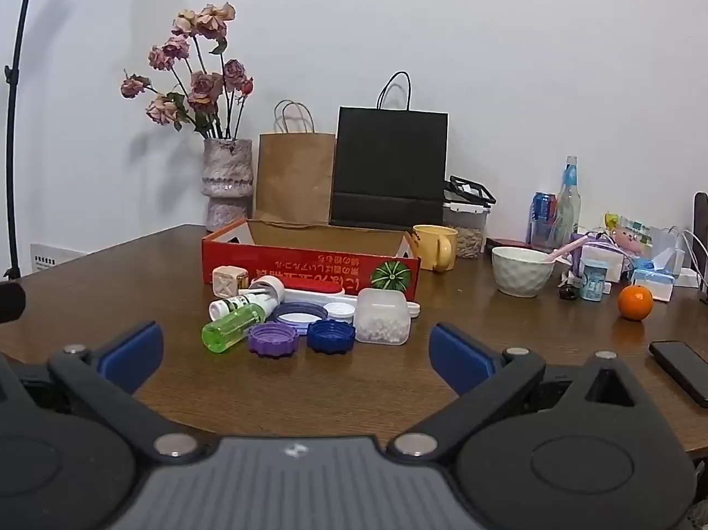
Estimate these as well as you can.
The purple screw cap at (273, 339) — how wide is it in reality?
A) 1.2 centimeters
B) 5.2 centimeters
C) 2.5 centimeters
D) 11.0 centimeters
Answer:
B
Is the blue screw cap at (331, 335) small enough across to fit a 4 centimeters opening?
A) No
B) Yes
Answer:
A
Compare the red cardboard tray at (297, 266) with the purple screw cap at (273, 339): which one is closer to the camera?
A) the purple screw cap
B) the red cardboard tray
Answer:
A
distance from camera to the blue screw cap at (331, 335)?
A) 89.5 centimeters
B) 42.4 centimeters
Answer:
B
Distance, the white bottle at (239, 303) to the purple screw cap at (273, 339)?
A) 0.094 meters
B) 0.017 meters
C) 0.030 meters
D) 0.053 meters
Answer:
A
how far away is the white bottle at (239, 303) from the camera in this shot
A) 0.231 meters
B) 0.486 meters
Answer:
B
